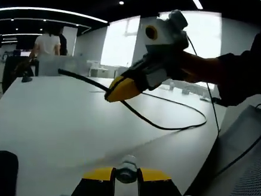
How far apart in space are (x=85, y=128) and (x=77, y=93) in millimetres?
338

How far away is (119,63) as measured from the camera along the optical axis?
4.084m

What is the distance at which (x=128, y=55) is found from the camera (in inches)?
149.76

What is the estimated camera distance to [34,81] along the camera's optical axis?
687mm

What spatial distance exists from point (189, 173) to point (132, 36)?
13.393ft

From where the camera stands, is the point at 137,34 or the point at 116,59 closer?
the point at 137,34

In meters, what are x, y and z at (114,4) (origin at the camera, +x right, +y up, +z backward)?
(-0.472, 3.173, -3.348)

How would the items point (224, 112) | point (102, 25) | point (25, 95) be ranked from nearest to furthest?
point (25, 95) < point (224, 112) < point (102, 25)

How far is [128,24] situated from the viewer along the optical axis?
3.819 m

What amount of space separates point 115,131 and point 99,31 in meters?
5.746

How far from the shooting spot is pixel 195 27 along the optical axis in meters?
2.285

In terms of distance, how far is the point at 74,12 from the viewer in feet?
11.918

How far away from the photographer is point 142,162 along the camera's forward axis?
20.3 centimetres

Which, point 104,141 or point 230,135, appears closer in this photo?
point 104,141

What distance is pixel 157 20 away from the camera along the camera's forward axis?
6.89 inches

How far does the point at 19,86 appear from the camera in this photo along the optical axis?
1.672 feet

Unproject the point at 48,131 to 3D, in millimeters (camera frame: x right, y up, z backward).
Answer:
(-181, -68, -227)

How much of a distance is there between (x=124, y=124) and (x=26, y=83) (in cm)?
72.5

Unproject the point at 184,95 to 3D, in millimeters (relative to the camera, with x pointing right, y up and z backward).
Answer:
(643, 43, -1404)

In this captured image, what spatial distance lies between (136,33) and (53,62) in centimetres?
319.8

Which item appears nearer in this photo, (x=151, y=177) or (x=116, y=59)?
(x=151, y=177)

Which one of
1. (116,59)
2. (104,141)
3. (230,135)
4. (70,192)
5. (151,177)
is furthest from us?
(116,59)

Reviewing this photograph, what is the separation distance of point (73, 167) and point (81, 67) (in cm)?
121.2
